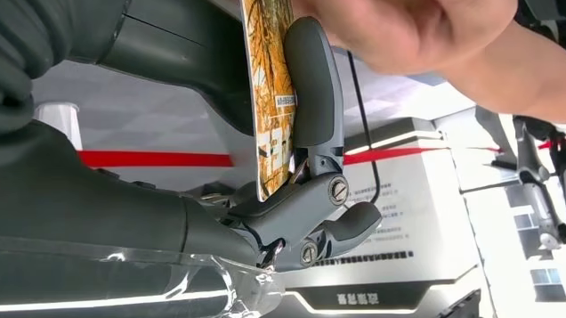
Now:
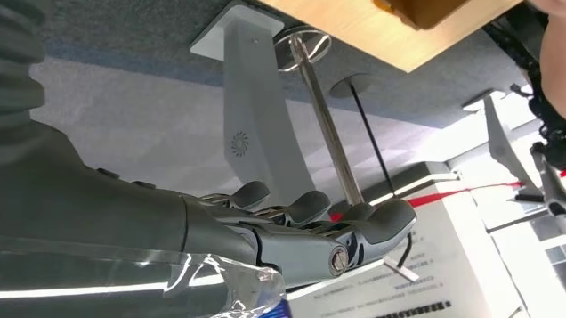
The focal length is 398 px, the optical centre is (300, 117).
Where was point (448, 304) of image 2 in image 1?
[411, 254]
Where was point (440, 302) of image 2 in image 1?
[404, 251]
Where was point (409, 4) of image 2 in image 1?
out of view
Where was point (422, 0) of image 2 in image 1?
out of view
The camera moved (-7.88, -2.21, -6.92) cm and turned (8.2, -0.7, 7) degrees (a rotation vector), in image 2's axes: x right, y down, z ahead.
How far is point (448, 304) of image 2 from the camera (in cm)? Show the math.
Same point in image 1: (411, 254)
Lens distortion: small
With the camera's turn undone = (411, 254) rotated by (-8.2, 0.7, -7) degrees = (444, 306)
Disparity in x = 444 - 448 = -4 px, too small to triangulate
Depth by eye: about 422.9 cm
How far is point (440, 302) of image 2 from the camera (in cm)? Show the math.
Same point in image 1: (404, 251)
Lens distortion: small
With the camera's turn undone = (404, 251) rotated by (-8.2, 0.7, -7) degrees = (436, 303)
Disparity in x = 436 - 440 = -4 px, too small to triangulate
Depth by eye: about 427.6 cm
